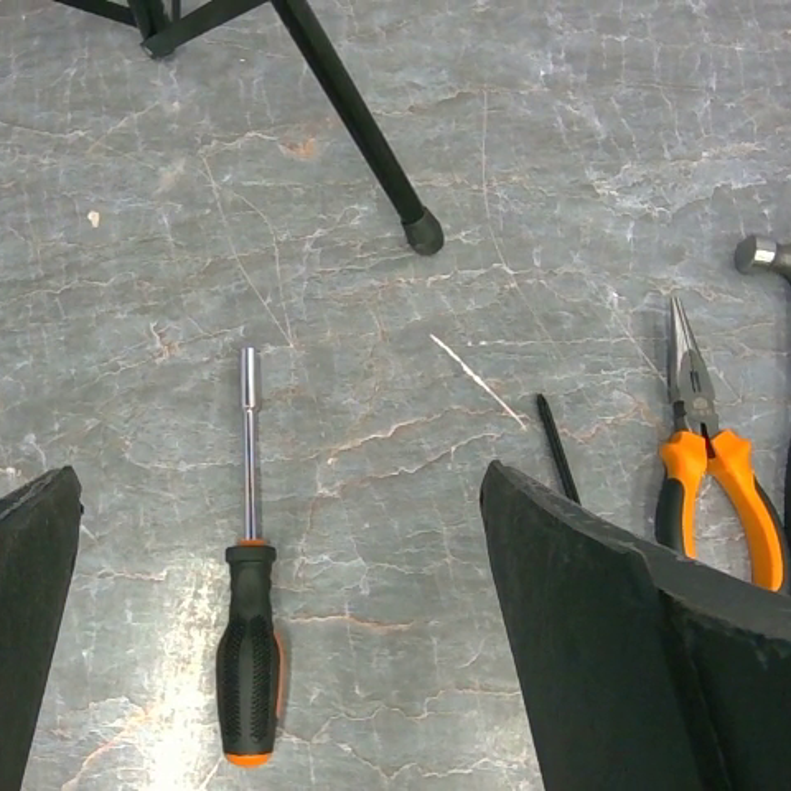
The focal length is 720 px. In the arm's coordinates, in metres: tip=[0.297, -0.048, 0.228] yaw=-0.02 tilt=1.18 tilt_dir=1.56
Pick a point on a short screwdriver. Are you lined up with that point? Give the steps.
Short screwdriver: pixel (248, 651)
Where the gripper would land if it went straight down: (296, 562)
Offset right in the picture ≈ -0.021 m
Offset up in the picture ≈ -0.040 m
Picture right, in the arm's axes = (cos(yaw), sin(yaw)) = (cos(-0.02), sin(-0.02)) = (1.000, -0.020)
Picture up, in the arm's axes = (-sin(yaw), cos(yaw)) = (0.020, 1.000)
Move = offset right · picture right + offset up · picture up = -0.021 · (1.000, -0.020) + (-0.040) · (0.020, 1.000) = (-0.022, -0.040) m
Target = tip + move = (0.297, -0.048) + (-0.022, -0.040) = (0.275, -0.088) m
Length of the move = √((-0.022)² + (-0.040)²) = 0.046 m
Lined up (within 0.02 m)? 0.046 ≥ 0.02, so no
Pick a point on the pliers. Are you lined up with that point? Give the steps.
Pliers: pixel (704, 452)
Where the gripper would land if it went straight down: (296, 562)
Offset right in the picture ≈ 0.199 m
Offset up in the picture ≈ 0.049 m
Picture right, in the arm's axes = (cos(yaw), sin(yaw)) = (cos(-0.02), sin(-0.02)) = (1.000, -0.020)
Picture up, in the arm's axes = (-sin(yaw), cos(yaw)) = (0.020, 1.000)
Move = offset right · picture right + offset up · picture up = 0.199 · (1.000, -0.020) + 0.049 · (0.020, 1.000) = (0.200, 0.045) m
Target = tip + move = (0.297, -0.048) + (0.200, 0.045) = (0.497, -0.003) m
Length of the move = √(0.200² + 0.045²) = 0.205 m
Lined up (within 0.02 m)? 0.205 ≥ 0.02, so no
